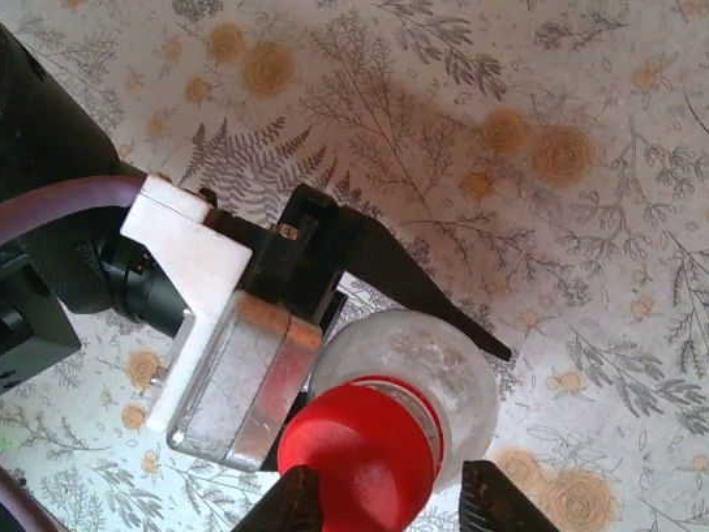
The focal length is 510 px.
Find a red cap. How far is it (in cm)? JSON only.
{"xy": [368, 449], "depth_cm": 9.1}
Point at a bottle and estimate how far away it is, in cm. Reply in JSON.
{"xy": [402, 410], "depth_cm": 9.6}
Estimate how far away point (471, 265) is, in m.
0.332
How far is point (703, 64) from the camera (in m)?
0.301
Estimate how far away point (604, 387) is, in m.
0.315
